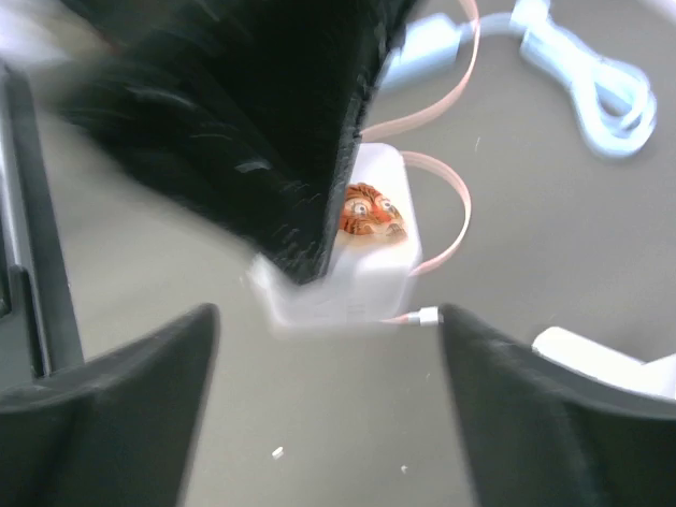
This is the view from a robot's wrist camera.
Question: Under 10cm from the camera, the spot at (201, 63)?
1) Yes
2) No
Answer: 1)

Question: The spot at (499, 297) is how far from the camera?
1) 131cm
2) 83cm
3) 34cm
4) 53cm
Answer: 3)

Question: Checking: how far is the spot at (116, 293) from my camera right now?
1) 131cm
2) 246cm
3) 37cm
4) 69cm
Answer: 3)

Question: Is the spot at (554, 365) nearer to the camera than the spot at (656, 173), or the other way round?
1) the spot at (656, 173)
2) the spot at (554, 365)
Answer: 2)

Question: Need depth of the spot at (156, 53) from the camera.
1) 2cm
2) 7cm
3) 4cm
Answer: 2)

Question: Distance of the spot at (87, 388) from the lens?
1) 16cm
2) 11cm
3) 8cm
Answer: 3)

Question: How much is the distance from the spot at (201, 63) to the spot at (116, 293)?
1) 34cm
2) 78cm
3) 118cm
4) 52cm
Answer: 1)

